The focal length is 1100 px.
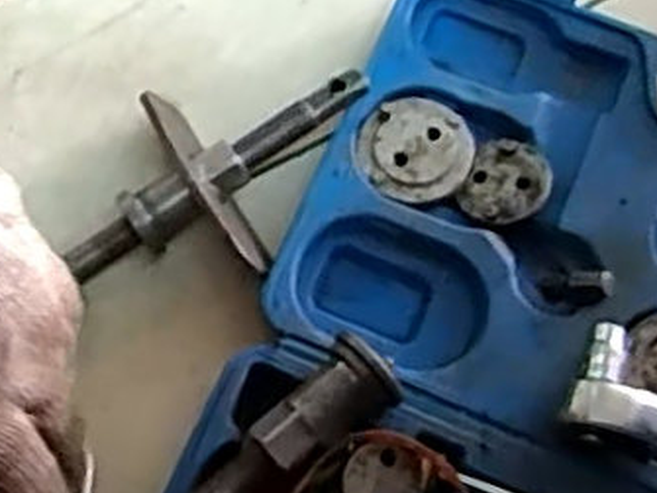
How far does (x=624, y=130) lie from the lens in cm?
49.8

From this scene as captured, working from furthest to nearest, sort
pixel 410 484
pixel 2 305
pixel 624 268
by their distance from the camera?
pixel 624 268 > pixel 410 484 > pixel 2 305

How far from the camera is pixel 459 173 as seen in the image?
0.49 m

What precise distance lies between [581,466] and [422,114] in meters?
0.16

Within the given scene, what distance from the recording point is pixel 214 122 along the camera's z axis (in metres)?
0.51

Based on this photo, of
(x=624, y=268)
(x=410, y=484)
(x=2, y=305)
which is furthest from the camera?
(x=624, y=268)

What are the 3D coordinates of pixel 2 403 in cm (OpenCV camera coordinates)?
(-7.1, 3.4, 23.5)

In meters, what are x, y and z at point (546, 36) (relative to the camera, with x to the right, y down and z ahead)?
(0.100, -0.097, 0.518)

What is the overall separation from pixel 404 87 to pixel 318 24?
63 mm

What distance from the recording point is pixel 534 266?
48.2 centimetres

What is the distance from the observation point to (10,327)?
0.24 meters

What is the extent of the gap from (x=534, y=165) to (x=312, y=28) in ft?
0.42

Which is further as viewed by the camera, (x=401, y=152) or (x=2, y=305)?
(x=401, y=152)

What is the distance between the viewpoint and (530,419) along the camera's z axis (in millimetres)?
447

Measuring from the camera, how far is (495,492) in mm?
431

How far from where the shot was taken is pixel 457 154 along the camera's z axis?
1.609 feet

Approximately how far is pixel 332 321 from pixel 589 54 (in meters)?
0.17

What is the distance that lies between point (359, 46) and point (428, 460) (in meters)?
0.21

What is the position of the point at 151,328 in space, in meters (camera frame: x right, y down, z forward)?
(-0.076, 0.035, 0.467)

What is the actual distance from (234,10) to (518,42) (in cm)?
13.6

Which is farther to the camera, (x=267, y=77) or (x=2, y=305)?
(x=267, y=77)

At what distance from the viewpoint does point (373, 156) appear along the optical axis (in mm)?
490

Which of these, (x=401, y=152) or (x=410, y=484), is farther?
(x=401, y=152)
